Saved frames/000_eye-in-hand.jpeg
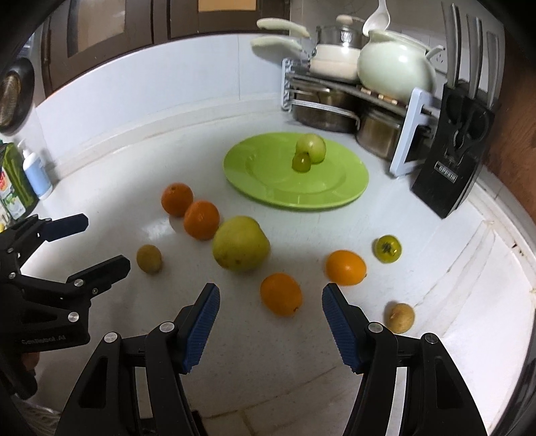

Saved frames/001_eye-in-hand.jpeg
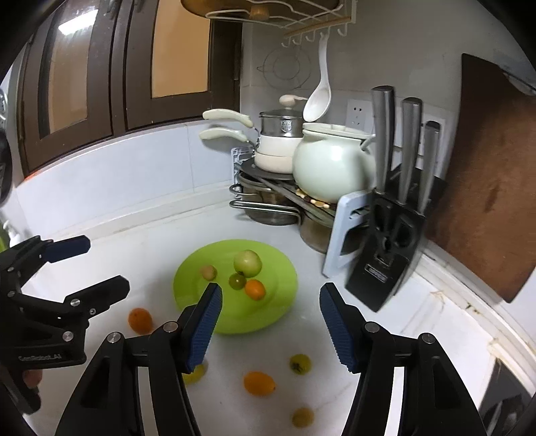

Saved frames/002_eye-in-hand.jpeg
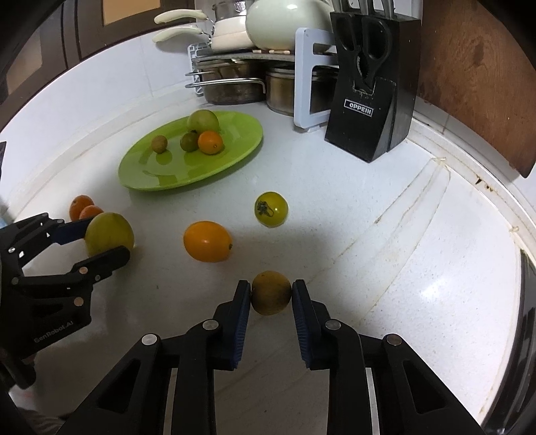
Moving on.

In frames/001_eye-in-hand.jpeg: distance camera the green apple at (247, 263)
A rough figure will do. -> 36 cm.
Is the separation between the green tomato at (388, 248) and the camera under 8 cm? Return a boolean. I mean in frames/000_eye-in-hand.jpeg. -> False
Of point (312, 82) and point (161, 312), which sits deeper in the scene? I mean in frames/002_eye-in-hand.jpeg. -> Point (312, 82).
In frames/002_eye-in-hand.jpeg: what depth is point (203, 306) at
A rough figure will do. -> 14 cm.
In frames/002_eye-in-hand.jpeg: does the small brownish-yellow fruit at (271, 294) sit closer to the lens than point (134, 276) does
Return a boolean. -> True
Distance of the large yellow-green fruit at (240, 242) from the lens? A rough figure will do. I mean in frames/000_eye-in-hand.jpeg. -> 16 cm.
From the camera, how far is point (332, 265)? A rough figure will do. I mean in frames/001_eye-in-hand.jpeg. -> 35 cm.
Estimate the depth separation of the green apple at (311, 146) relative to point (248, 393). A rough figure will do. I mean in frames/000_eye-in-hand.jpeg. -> 18 cm.
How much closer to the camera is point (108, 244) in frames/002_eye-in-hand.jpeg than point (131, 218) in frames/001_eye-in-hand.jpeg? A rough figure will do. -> 36 cm.
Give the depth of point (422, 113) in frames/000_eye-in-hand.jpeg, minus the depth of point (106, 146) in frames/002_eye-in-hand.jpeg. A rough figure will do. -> -12 cm.
